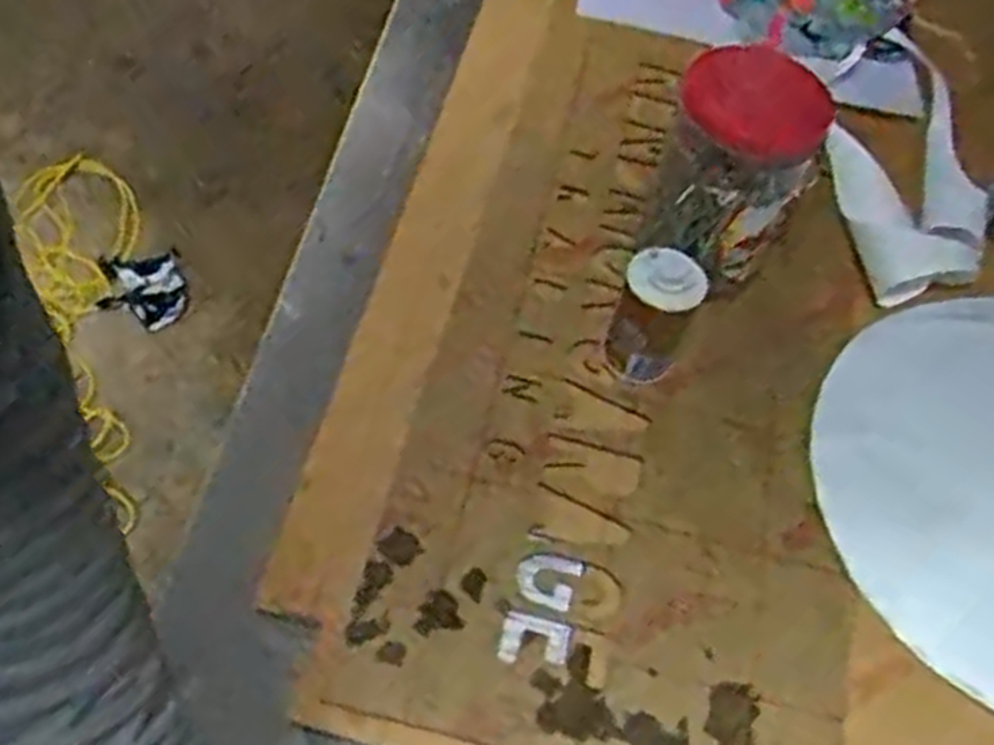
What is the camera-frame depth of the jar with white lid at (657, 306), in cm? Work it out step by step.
Opposite edges: (681, 251), (618, 375)
Actual size across the view ≈ 9.7 cm
Size in pixels = √((681 − 618)² + (375 − 251)²) = 139 px
Focal length ≈ 1060 px
Distance = focal length × actual size / size in pixels = 1060 × 9.7 / 139 = 74.0 cm
